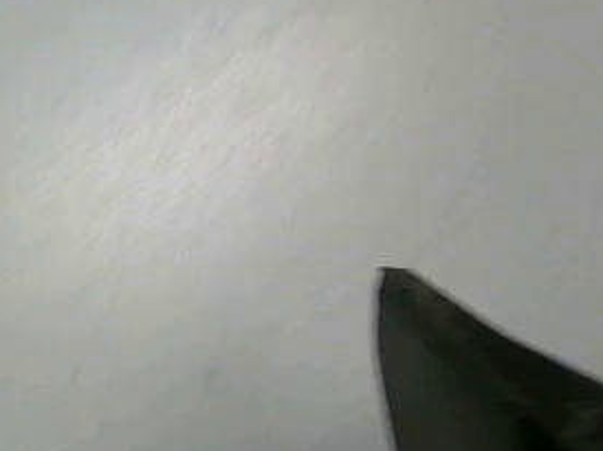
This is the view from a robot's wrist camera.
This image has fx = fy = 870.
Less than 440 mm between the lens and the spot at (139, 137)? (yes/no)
yes
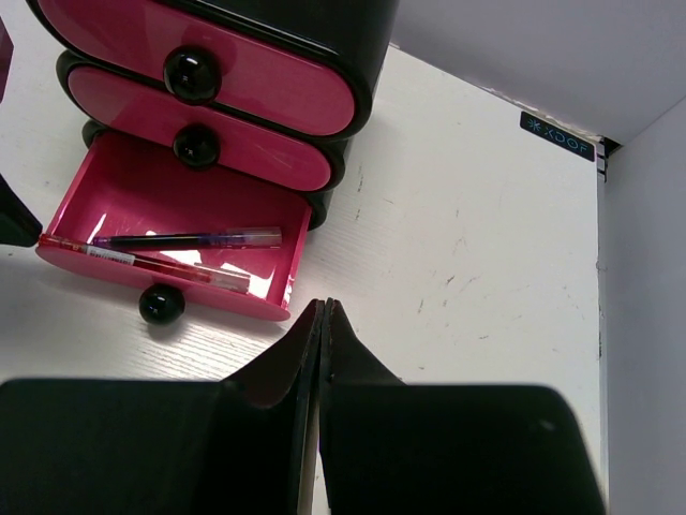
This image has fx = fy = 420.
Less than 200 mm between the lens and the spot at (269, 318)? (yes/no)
no
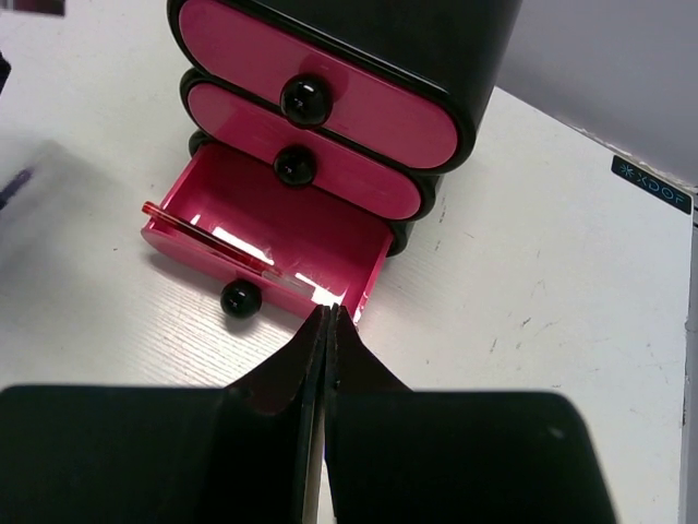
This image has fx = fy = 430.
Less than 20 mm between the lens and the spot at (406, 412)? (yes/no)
no
